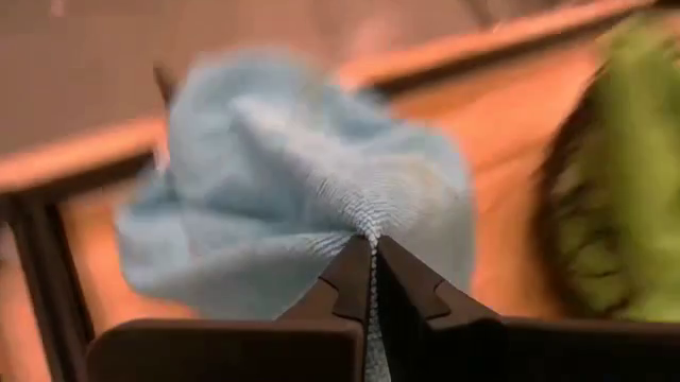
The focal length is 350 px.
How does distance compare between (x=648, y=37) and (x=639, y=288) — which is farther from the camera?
(x=639, y=288)

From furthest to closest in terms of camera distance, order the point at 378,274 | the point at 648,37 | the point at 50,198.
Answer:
the point at 50,198, the point at 648,37, the point at 378,274

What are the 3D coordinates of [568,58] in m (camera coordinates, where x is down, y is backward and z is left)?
(-0.157, -0.393, -0.261)

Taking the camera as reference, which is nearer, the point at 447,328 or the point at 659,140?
the point at 447,328

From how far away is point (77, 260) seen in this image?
0.25 m

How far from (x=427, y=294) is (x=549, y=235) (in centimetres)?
31.4

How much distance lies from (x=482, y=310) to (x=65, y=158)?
30.4cm

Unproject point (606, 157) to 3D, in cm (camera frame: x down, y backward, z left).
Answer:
(-2.6, -24.3, -18.8)

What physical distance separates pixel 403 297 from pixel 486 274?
0.881 ft

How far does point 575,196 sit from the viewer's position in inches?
10.90

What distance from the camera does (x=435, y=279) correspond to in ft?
0.24

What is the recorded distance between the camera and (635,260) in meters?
0.25

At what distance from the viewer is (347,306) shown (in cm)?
6.3

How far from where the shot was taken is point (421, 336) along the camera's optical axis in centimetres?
6.0

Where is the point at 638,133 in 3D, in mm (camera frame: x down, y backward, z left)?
(-40, -219, -190)

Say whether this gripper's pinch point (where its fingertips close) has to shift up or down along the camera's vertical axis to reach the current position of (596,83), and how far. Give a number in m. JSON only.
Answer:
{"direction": "up", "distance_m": 0.095}

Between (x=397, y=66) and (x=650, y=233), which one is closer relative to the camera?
(x=650, y=233)

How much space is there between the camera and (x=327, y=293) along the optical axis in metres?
0.07

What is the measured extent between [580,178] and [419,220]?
217 mm

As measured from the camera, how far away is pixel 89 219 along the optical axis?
25.8cm

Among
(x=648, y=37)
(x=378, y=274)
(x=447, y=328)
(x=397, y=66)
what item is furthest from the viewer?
(x=397, y=66)

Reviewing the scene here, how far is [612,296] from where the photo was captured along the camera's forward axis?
272 mm

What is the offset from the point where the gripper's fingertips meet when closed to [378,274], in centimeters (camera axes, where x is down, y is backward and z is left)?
(0.2, 2.0, 0.1)

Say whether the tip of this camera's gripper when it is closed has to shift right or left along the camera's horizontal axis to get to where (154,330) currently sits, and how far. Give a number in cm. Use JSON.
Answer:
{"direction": "left", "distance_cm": 2.9}

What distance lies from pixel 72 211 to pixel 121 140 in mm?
64

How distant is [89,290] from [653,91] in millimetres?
403

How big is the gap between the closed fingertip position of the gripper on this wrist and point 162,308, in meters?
0.21
